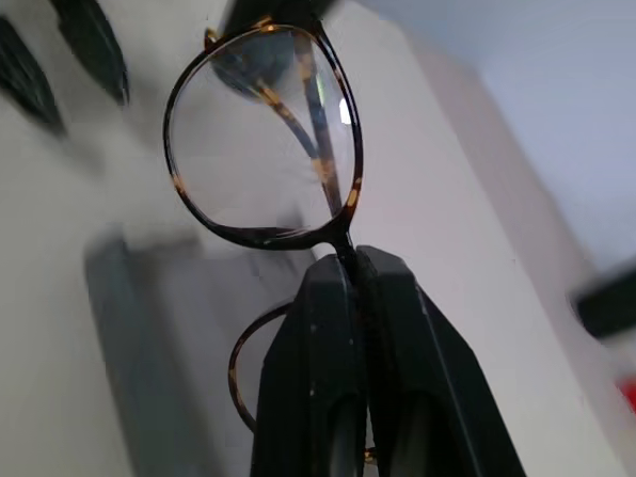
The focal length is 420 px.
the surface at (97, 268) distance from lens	7.5 inches.
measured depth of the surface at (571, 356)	16.4 inches.
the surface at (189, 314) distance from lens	7.9 inches.
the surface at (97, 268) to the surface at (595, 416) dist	16.8 inches.
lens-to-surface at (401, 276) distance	3.0 inches.
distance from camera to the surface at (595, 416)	15.0 inches.
